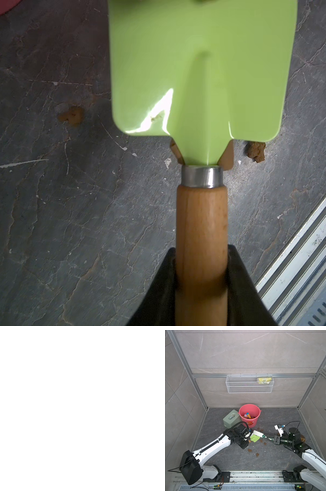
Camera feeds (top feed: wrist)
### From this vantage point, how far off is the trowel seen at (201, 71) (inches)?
about 2.6 in

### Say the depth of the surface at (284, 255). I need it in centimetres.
about 22.7 cm

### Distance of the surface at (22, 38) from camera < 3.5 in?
no

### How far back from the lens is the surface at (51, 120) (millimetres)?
about 223 mm

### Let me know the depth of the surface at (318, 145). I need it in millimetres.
about 208 mm

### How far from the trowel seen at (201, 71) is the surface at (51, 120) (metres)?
about 0.203 m

